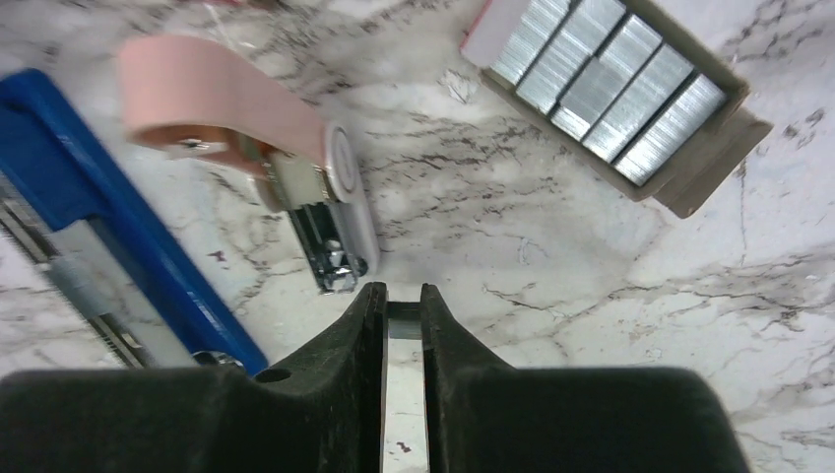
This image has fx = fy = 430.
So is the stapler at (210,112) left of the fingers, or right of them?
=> From what I can see, left.
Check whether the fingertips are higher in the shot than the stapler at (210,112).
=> No.
